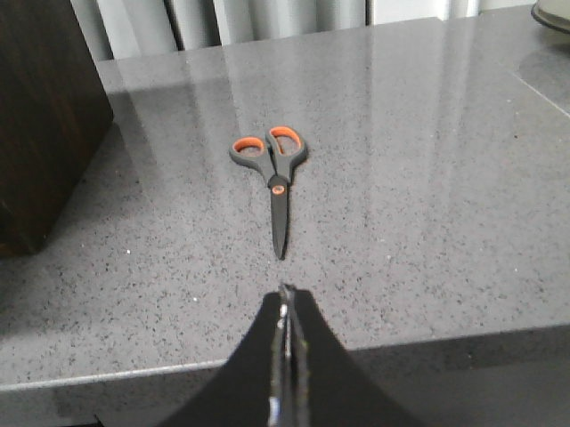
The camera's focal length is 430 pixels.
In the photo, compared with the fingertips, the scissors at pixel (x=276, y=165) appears higher.
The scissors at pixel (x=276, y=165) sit 41.5 cm from the camera.
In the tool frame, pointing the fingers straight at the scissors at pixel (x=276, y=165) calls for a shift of 0.7 cm to the left and 4.0 cm down.
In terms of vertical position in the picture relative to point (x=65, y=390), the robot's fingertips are further up.
